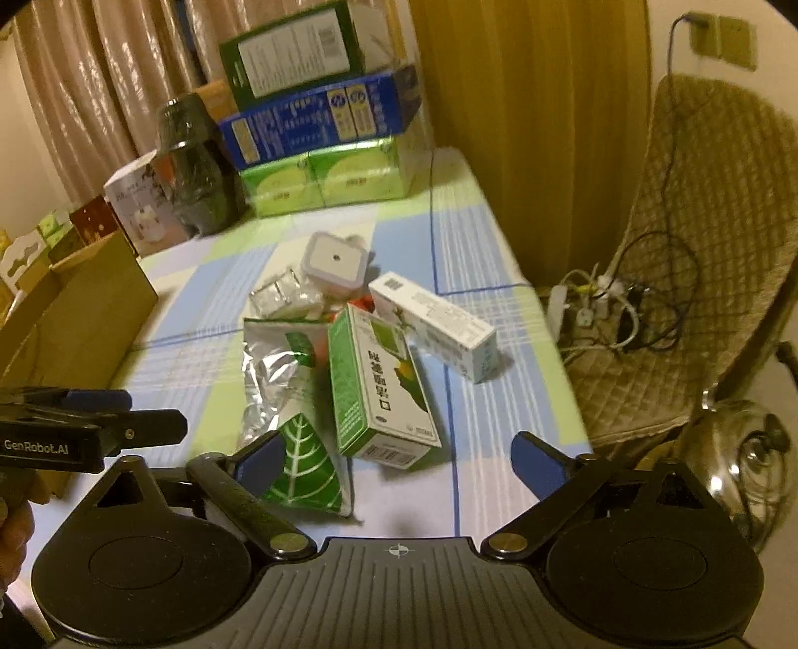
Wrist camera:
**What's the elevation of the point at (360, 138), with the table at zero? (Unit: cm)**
10.2 centimeters

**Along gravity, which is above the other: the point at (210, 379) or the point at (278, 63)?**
the point at (278, 63)

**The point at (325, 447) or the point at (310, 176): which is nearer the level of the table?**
the point at (325, 447)

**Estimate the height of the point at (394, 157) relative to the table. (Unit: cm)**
6.9 centimeters

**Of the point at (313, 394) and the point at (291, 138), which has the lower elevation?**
the point at (313, 394)

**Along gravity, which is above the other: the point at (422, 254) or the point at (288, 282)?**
the point at (288, 282)

